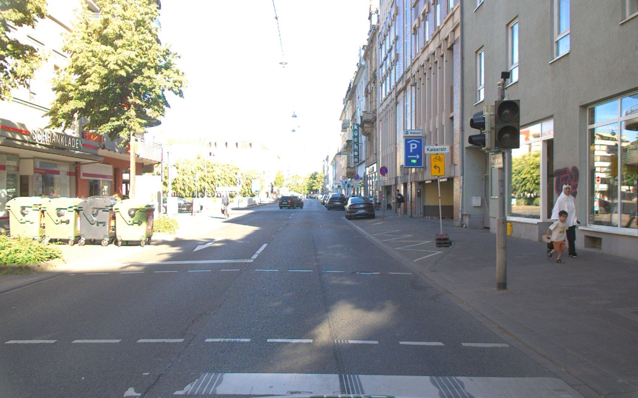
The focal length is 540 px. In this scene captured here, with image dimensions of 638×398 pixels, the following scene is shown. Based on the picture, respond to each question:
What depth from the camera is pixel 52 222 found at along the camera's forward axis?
1633cm

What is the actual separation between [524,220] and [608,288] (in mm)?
8404

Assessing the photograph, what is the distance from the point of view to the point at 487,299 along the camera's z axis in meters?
8.04

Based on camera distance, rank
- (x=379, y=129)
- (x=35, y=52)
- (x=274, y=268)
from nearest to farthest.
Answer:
1. (x=274, y=268)
2. (x=35, y=52)
3. (x=379, y=129)

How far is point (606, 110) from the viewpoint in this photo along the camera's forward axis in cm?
1351

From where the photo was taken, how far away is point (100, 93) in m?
23.0

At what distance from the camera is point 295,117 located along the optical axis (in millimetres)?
42394

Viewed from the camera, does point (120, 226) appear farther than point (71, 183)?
No

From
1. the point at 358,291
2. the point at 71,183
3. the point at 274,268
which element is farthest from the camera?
the point at 71,183

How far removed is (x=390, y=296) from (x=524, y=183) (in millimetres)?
11526

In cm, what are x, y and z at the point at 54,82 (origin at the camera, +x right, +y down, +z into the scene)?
(-1085, -435, 2158)

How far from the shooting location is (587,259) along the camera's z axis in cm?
1108

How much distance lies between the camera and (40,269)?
11154mm

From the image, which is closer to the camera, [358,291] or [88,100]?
[358,291]

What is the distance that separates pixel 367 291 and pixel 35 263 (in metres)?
7.24

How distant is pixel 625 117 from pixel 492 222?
816 cm

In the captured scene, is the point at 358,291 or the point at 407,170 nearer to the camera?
the point at 358,291

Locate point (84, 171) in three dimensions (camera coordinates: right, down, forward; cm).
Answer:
(-1299, -124, 2905)

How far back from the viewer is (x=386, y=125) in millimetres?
45473

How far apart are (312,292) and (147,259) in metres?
6.59

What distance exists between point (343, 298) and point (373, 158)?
47.5 meters

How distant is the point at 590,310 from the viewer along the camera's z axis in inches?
270

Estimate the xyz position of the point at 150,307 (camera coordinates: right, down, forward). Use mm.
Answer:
(-2438, 1497, 7520)
